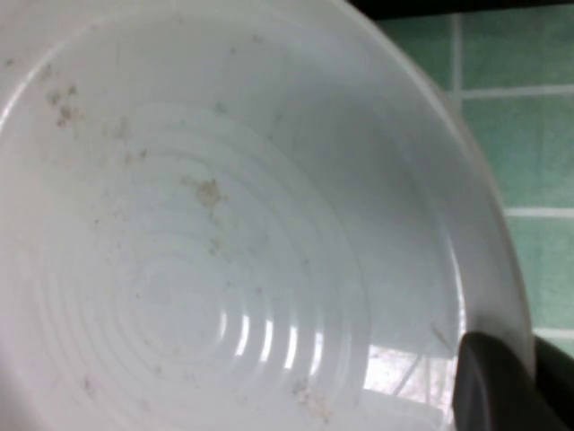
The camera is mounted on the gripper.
- Length of the straight line joining pixel 571,383 and pixel 486,156?
A: 12.7 centimetres
B: 6.9 centimetres
- A
- Length of the straight line joining pixel 533,107 and pixel 550,22?
A: 13.2 centimetres
B: 6.3 centimetres
C: 27.7 centimetres
D: 3.0 centimetres
- D
- Length of the straight line joining pixel 535,16 and pixel 451,64?
A: 3.3 centimetres
B: 6.8 centimetres
- A
- Checking: how far is pixel 533,107 from my camera right now?
A: 19.8 centimetres
B: 9.8 centimetres
C: 81.1 centimetres
D: 40.1 centimetres
- A
- Checking: how far is pixel 571,383 from my camera right now?
A: 9.1 centimetres
B: 4.3 centimetres
- A
- Need the closer of pixel 550,22 and pixel 495,353 to the camera.
A: pixel 495,353
B: pixel 550,22
- A
- Depth estimate for pixel 535,16, please.
A: 44.1 centimetres
B: 19.6 centimetres
C: 29.4 centimetres
D: 66.2 centimetres
- B
- Guess how far pixel 486,156 is from the lens.
A: 6.6 centimetres
B: 20.3 centimetres
C: 11.6 centimetres
D: 35.6 centimetres
- B
